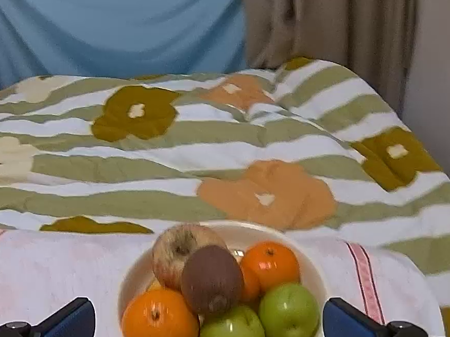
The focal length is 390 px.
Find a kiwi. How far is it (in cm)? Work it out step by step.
Pixel: (213, 277)
Edges: (182, 294), (239, 266)
Apparent span = sqrt((239 - 182)^2 + (294 - 266)^2) = 64 px
Real span ≈ 4.8 cm
Depth = focal length * real span / apparent span = 390 * 4.8 / 64 = 29.2 cm
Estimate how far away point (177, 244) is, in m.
0.35
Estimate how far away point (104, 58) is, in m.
1.48
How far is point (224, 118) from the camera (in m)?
0.94
